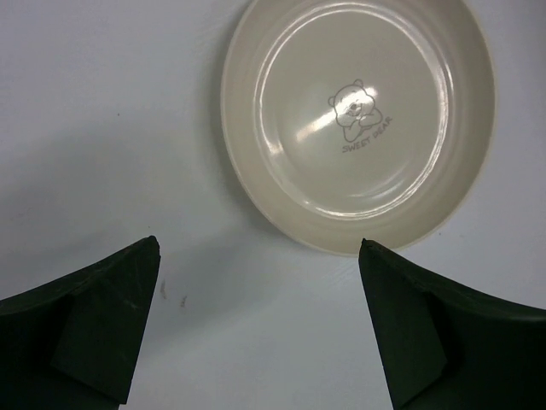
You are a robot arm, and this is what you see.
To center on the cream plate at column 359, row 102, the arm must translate right.
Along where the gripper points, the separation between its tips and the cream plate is 12.5 cm.
